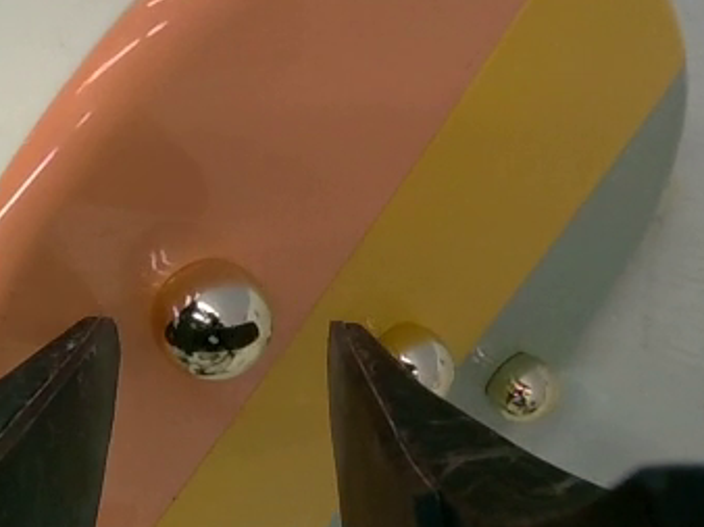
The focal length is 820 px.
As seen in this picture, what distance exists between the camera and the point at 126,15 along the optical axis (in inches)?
4.99

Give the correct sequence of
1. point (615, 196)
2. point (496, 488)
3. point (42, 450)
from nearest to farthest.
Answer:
point (496, 488), point (42, 450), point (615, 196)

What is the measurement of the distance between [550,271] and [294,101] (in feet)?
0.42

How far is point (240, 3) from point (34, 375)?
6.7 centimetres

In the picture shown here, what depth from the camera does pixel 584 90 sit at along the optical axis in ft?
0.67

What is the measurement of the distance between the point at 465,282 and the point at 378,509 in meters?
0.13

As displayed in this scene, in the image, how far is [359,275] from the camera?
19.0cm

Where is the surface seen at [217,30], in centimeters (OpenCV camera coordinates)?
(-2.2, -3.8, 13.1)

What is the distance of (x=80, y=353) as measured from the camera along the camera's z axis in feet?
0.40

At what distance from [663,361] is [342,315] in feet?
0.55

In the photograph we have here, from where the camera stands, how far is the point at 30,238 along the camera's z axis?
13.1 cm

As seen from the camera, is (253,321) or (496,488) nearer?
(496,488)

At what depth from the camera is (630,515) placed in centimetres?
4.0

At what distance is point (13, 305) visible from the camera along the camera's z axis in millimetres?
136

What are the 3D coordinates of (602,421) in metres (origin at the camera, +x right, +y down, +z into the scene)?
(0.093, 0.059, 0.321)

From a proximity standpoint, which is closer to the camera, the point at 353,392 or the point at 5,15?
the point at 353,392

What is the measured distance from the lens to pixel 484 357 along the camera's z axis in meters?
0.26

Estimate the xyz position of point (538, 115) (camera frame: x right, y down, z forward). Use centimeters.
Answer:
(4.3, -3.5, 19.9)

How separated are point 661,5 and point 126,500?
6.91 inches

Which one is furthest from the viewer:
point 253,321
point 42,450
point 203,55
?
point 253,321

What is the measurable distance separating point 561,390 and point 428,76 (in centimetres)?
19.6

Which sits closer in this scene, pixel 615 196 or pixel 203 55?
pixel 203 55

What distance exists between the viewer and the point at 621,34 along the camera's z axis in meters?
0.20
